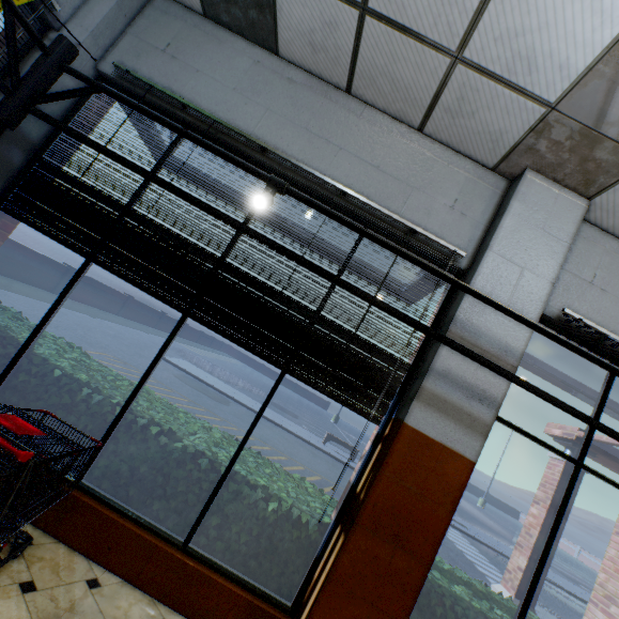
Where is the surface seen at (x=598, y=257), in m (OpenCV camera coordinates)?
(3.00, -0.54, 3.51)

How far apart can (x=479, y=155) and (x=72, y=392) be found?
467cm

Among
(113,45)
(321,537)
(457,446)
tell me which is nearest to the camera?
(457,446)

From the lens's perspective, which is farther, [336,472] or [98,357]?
[336,472]

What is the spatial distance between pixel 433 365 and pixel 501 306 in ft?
2.49

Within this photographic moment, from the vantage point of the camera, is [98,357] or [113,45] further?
[98,357]

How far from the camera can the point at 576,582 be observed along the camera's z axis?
64.4 feet

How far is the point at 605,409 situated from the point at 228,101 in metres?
6.31

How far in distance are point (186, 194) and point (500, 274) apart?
2816 millimetres

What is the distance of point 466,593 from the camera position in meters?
3.30

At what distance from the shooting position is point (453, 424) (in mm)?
2876

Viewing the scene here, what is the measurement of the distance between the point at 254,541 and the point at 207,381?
1337 centimetres

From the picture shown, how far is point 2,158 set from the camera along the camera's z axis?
3325 mm

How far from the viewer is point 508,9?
2402 millimetres

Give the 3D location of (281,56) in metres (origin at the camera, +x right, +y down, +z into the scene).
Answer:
(-0.30, -2.74, 3.79)

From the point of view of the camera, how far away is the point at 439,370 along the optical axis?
296cm

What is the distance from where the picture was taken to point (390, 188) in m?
3.56

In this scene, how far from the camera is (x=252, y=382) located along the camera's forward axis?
100ft

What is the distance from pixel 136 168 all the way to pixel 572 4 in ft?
10.3

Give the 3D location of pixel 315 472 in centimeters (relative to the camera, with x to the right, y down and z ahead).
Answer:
(21, 512, 1062)

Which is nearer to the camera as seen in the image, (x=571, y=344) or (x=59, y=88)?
(x=571, y=344)

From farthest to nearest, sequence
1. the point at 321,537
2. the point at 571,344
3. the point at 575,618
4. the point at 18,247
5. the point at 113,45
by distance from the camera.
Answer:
the point at 18,247
the point at 575,618
the point at 113,45
the point at 321,537
the point at 571,344

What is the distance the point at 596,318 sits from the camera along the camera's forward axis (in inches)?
133
